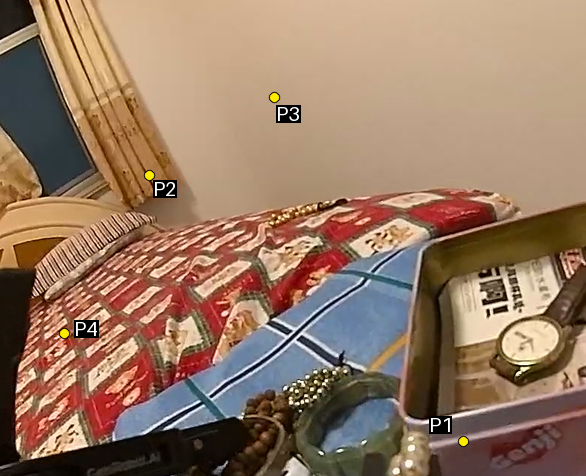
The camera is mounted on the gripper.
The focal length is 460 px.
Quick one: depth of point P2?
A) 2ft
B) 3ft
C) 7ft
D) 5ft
C

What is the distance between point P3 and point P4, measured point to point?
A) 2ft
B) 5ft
B

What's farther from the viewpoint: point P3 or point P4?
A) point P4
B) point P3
B

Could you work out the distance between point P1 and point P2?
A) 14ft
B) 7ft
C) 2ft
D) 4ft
B

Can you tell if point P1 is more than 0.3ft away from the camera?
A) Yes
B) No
A

